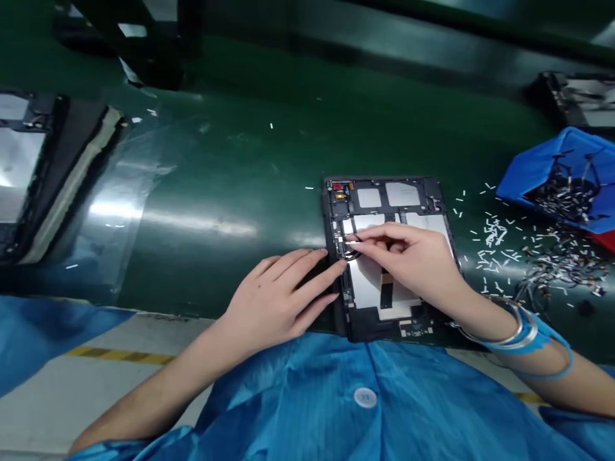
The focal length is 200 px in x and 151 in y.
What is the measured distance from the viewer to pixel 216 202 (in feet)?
0.810

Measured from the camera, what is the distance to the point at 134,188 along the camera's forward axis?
0.248m

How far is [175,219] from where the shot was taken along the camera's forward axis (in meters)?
0.243

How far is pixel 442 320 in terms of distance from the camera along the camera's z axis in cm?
21.1

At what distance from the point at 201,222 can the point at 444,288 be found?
26.5 centimetres

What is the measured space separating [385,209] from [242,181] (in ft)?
0.598

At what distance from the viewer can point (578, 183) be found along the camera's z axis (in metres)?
0.236

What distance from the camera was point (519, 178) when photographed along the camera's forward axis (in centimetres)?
23.7

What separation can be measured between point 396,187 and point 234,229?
0.209m

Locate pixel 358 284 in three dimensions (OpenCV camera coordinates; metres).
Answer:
(0.058, 0.079, 0.218)

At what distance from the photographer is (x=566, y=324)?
0.773 feet

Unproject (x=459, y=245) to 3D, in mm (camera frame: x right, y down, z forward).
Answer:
(201, 27, 247)

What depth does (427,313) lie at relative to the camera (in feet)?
0.700

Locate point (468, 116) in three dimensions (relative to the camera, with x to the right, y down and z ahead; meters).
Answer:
(0.265, -0.249, 0.303)

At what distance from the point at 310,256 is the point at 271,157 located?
179mm

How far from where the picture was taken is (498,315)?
16.1 cm

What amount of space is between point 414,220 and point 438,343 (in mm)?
189

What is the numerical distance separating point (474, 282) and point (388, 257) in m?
0.162
